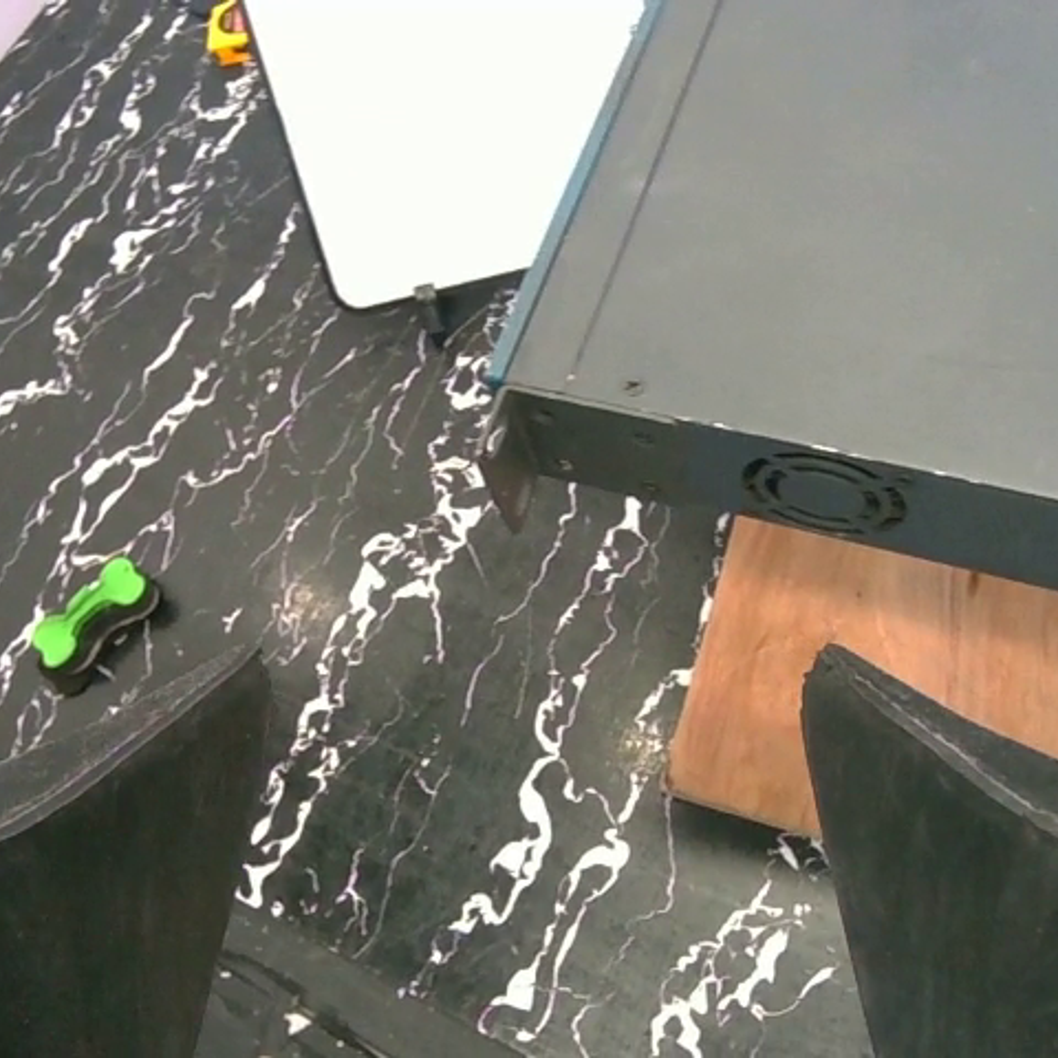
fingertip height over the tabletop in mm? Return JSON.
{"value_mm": 360}

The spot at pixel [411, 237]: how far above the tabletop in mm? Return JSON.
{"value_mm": 50}

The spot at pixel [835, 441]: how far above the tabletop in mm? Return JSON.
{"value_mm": 319}

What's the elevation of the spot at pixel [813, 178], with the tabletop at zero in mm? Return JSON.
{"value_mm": 318}

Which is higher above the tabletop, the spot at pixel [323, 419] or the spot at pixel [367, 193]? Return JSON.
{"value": "spot at pixel [367, 193]"}

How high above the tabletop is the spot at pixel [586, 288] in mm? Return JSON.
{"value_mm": 318}

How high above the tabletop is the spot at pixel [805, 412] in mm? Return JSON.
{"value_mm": 319}

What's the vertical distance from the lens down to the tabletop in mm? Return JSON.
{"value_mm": 499}

